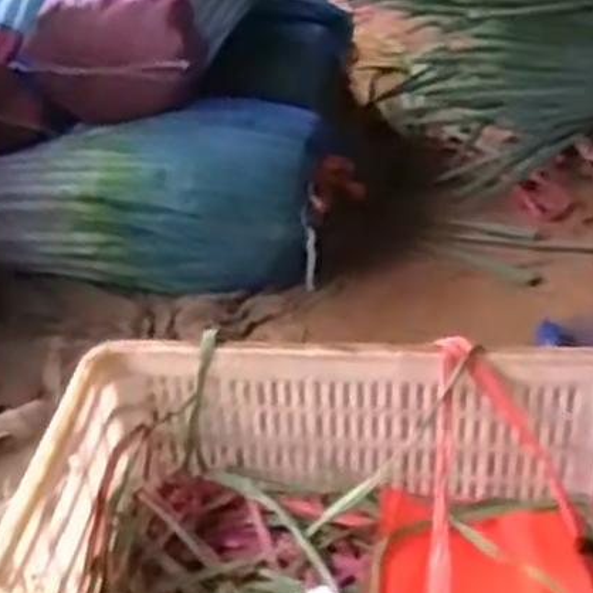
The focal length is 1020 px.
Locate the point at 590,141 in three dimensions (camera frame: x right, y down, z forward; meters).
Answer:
(0.534, -0.280, 1.933)

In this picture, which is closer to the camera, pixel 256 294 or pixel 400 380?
pixel 400 380

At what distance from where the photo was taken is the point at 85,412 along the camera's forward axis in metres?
0.92

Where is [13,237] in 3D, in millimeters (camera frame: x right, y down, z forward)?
(-430, -90, 1541)

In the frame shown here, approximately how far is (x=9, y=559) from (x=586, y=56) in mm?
1279

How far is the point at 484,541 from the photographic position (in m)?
0.94

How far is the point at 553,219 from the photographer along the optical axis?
1.73 metres

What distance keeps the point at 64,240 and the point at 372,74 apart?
3.051ft

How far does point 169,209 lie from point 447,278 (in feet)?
1.54

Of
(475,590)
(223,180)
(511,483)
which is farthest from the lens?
(223,180)

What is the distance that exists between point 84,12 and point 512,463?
2.874ft

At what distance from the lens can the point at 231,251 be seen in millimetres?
1500

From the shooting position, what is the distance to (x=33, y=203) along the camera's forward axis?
1.54 m

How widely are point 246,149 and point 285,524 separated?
26.05 inches

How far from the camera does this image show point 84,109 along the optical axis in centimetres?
154.7

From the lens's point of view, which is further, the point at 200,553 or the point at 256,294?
the point at 256,294

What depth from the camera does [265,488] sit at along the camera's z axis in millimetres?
1040

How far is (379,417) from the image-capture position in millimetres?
984

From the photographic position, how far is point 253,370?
0.98 m

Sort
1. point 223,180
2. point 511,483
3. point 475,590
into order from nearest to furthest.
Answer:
point 475,590 → point 511,483 → point 223,180

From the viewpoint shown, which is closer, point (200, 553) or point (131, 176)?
point (200, 553)

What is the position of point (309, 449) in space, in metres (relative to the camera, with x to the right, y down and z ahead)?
(0.013, 0.152, 1.013)

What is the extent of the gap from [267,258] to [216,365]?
55.5cm
